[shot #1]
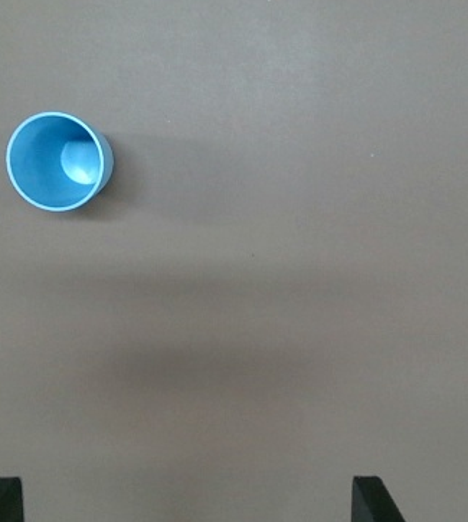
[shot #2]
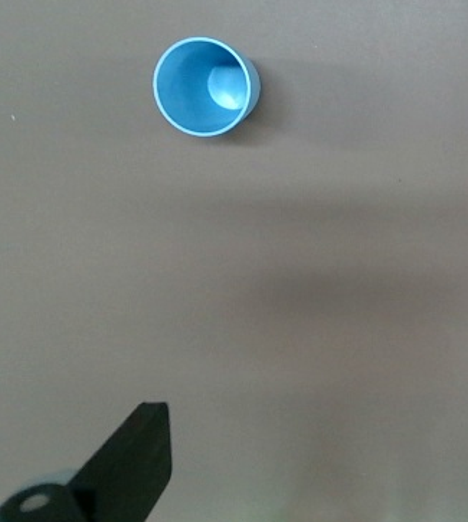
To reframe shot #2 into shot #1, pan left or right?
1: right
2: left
1

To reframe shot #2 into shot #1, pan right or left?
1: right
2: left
1

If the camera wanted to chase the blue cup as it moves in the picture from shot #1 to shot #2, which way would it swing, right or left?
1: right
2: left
1

